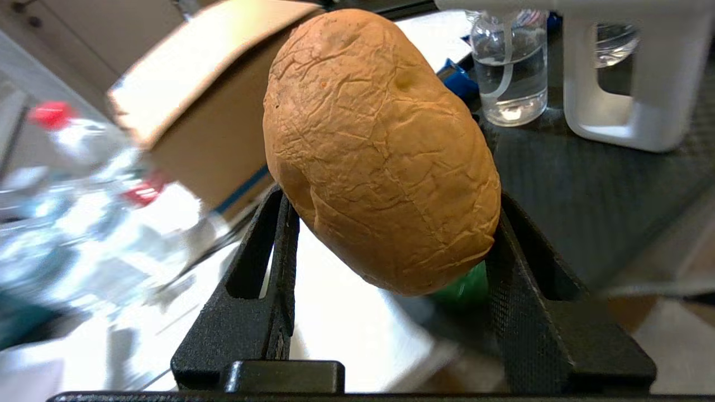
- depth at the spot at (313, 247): 413mm
